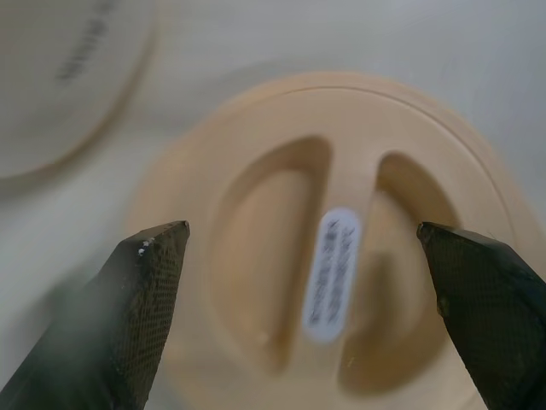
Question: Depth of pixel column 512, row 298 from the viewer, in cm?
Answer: 6.2 centimeters, roughly.

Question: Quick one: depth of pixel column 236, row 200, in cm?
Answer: It's 11.0 centimeters away.

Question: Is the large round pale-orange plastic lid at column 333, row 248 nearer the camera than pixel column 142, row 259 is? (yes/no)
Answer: No.

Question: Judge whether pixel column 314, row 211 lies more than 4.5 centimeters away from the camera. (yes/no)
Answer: Yes.

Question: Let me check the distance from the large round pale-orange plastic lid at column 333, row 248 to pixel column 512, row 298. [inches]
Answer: I'd say 1.7 inches.

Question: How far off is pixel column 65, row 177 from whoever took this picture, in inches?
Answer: Estimated at 5.3 inches.

